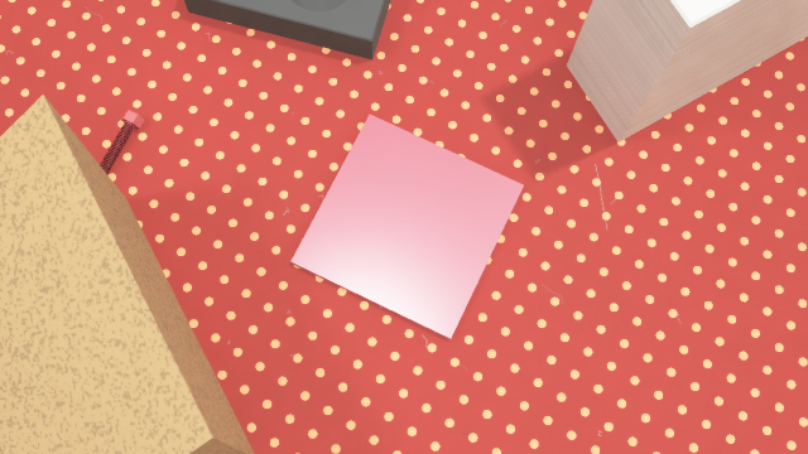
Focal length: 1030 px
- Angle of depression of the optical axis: 74 deg
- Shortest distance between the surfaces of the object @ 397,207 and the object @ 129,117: 6.7 centimetres
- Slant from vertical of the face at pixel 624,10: 0 deg
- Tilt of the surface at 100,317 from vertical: 56 deg
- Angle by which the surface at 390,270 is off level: 0 deg
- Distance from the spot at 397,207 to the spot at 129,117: 9.5 centimetres
